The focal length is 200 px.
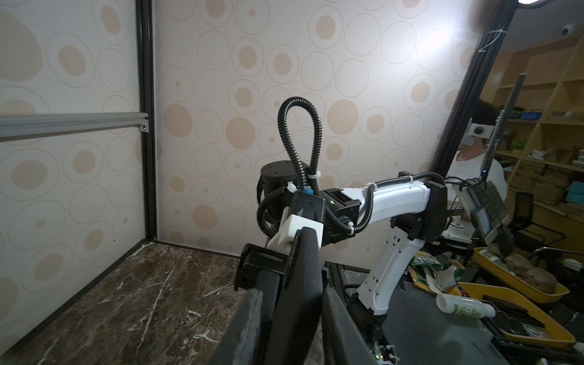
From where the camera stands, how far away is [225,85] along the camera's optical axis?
67.9 cm

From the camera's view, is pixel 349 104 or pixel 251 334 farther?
pixel 349 104

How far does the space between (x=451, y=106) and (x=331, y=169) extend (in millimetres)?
428

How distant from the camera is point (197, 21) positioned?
2.079ft

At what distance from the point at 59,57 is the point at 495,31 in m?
1.095

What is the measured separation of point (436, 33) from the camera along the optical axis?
0.609 metres

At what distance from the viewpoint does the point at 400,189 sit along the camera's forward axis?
375mm

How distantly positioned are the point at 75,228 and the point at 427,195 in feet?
2.804

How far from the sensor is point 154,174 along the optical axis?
76.2 cm

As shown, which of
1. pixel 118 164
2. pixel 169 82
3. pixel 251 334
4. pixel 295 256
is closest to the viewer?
pixel 251 334

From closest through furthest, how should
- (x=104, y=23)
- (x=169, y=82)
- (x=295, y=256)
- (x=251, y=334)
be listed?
(x=251, y=334)
(x=295, y=256)
(x=104, y=23)
(x=169, y=82)

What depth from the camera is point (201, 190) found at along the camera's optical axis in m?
0.787

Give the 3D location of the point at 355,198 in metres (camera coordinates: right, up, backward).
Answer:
(0.110, -0.024, -0.339)

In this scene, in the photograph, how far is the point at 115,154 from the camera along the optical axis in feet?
2.044

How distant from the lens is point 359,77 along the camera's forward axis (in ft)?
2.144

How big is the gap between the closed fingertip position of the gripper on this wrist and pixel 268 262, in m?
0.127

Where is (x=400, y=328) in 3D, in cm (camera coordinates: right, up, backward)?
(34.0, -41.7, -62.4)

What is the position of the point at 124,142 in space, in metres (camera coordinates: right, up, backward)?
(-0.521, 0.118, -0.646)

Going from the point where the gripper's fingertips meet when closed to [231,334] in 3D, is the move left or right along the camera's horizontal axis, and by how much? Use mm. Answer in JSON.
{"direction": "left", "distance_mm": 18}

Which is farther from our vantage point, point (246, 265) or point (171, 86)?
point (171, 86)

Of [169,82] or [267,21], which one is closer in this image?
[267,21]

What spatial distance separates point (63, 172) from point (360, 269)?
97.6 cm

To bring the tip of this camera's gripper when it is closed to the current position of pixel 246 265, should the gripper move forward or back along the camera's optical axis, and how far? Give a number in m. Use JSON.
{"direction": "forward", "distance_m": 0.117}

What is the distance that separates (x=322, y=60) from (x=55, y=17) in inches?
24.85

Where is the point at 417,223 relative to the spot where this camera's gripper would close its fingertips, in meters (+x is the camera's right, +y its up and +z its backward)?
(0.269, -0.029, -0.332)

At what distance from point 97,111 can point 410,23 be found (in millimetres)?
913

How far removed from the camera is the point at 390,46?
2.050 feet
